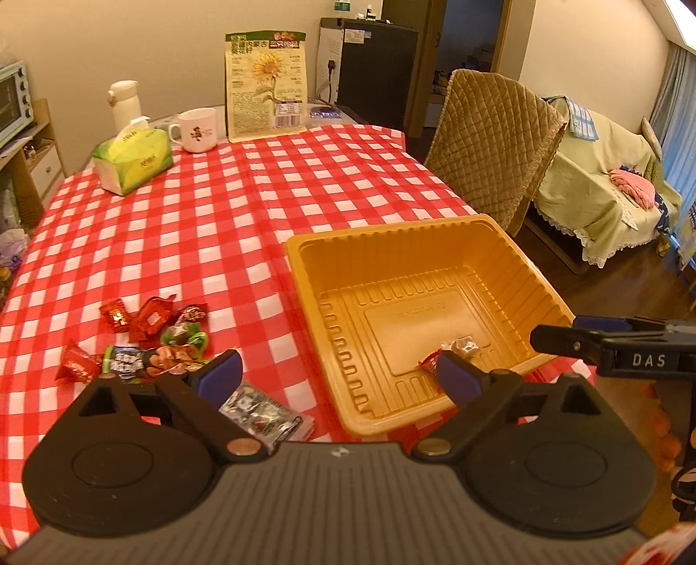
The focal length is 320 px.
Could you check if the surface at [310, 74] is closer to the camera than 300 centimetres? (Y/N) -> Y
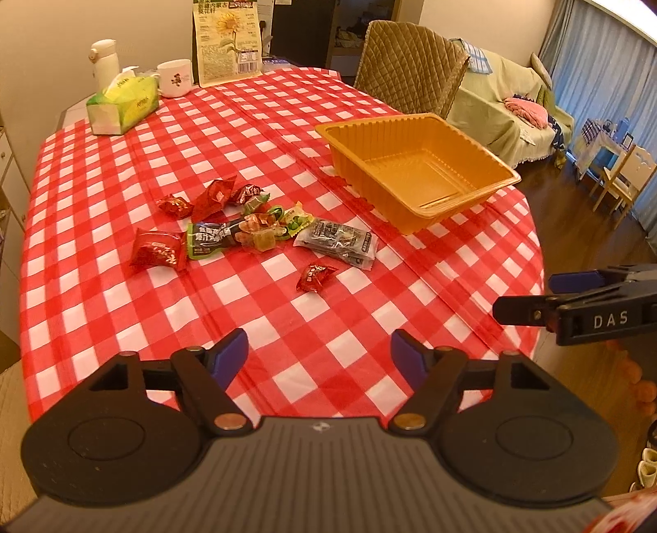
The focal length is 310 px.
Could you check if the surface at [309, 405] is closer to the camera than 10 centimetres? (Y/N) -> N
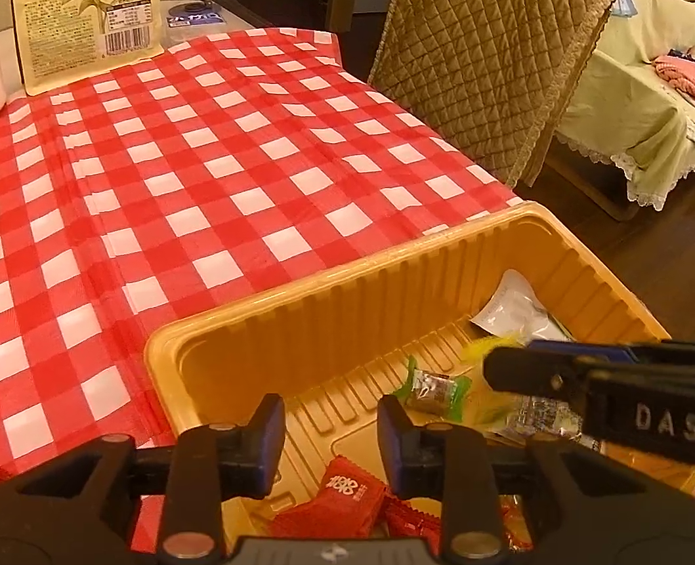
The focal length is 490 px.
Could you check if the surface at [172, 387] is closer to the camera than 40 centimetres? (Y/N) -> Y
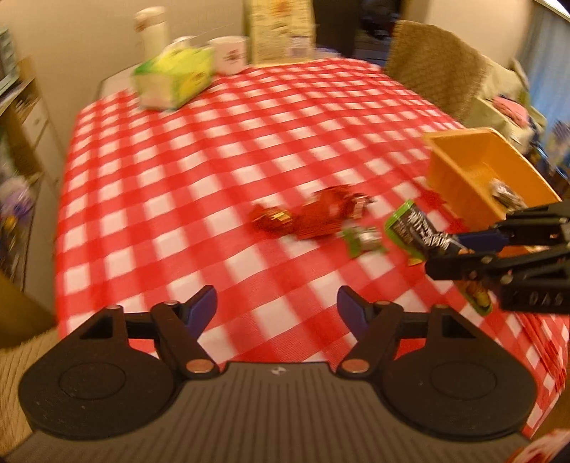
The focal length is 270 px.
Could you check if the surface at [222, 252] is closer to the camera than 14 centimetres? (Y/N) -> N
